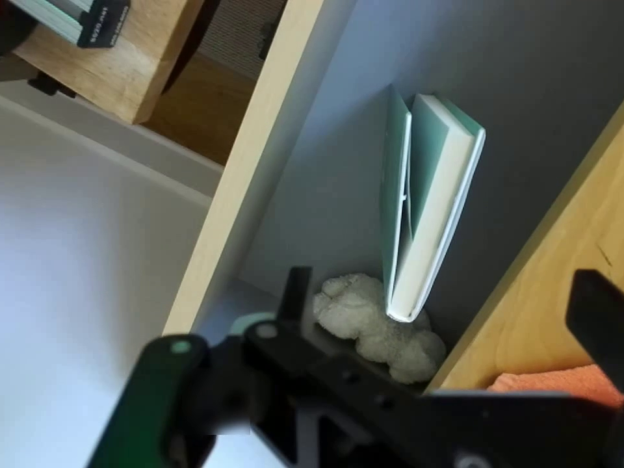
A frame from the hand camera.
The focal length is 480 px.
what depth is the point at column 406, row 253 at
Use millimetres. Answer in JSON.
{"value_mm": 358}
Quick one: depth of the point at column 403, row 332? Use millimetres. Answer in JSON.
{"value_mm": 580}
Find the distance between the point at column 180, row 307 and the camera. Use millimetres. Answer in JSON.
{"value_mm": 467}
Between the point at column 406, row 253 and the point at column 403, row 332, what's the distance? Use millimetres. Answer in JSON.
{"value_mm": 249}
